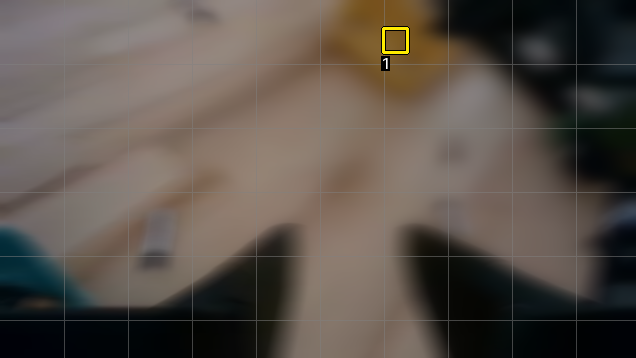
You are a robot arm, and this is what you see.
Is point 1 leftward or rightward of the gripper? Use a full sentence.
With respect to the fingers, point 1 is located on the right.
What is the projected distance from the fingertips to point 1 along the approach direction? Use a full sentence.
In the pointing direction, the distance still to close between the jaws and point 1 is 40.8 cm.
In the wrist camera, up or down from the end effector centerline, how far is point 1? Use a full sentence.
Aligning the fingers with point 1, as seen in the wrist camera, takes a vertical move of 9.0 cm up.
